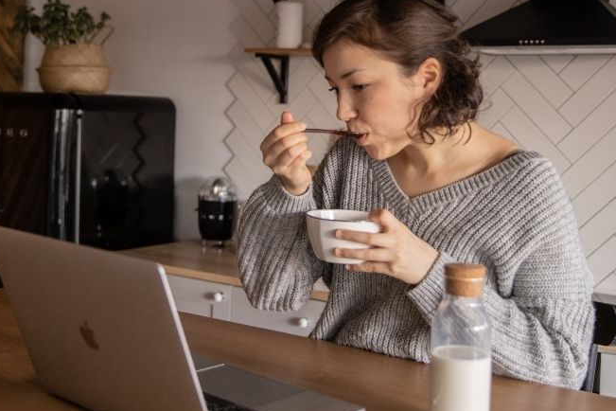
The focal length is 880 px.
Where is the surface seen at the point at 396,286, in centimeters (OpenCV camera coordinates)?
(16, 15, 160)

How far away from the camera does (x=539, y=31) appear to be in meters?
2.34

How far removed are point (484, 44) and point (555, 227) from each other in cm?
103

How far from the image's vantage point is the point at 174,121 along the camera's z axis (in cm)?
355

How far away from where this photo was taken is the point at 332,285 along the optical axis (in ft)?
5.57

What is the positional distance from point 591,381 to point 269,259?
2.01ft

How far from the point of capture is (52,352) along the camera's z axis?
3.78 feet

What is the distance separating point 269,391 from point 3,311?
683mm

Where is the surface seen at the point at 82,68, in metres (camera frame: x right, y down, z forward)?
(-0.87, -0.53, 3.42)

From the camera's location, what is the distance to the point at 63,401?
1.17 metres

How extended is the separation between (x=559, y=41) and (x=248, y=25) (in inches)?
55.4

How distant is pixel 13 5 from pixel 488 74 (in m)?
2.27

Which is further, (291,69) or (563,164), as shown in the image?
(291,69)

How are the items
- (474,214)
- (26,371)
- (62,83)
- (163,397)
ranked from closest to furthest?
(163,397), (26,371), (474,214), (62,83)

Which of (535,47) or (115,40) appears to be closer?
(535,47)

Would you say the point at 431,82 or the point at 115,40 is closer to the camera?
the point at 431,82

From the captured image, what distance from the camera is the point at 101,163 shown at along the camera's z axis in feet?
10.7

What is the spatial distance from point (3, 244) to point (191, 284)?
1741mm

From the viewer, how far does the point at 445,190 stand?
5.19ft

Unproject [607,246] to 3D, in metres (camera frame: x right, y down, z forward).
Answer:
(0.90, 0.12, 2.64)

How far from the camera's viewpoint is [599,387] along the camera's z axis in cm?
219

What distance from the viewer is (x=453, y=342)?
1062 millimetres

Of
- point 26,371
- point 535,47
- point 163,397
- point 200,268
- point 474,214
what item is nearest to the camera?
point 163,397
